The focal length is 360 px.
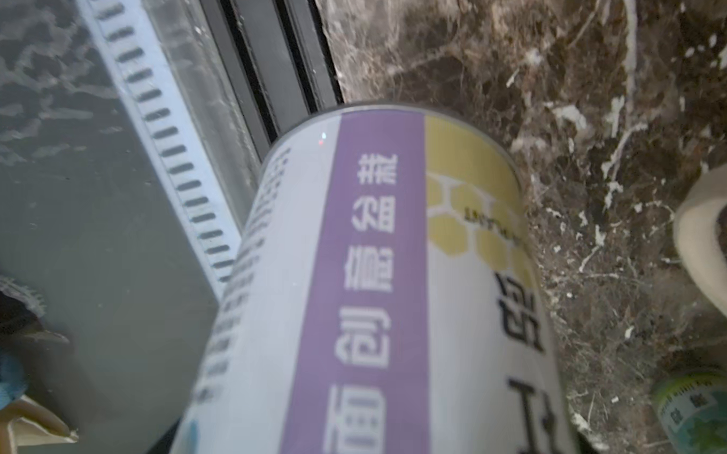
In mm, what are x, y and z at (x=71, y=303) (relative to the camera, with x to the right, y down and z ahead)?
(-227, 54, 286)

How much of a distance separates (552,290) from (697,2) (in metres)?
0.163

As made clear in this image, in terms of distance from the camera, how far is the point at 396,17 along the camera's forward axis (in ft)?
0.594

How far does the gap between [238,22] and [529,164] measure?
181 millimetres

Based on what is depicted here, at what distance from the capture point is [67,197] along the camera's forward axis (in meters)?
0.246

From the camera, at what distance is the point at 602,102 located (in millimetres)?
187

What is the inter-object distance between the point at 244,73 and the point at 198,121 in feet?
0.132

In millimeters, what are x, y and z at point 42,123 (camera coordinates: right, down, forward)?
(-203, -62, 224)

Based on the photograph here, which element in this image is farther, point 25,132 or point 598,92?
point 25,132

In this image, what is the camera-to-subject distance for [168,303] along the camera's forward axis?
275mm

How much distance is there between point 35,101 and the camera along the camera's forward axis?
21.9 cm

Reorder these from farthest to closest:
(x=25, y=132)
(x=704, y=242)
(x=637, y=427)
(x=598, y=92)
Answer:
(x=637, y=427) > (x=25, y=132) > (x=598, y=92) > (x=704, y=242)

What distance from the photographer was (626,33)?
17.3cm

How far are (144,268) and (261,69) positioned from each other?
0.163m

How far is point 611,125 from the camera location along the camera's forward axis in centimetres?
19.2

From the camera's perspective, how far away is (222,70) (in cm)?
20.0

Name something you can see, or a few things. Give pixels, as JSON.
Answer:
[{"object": "purple jar", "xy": [384, 320]}]

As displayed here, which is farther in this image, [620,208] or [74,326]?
[74,326]
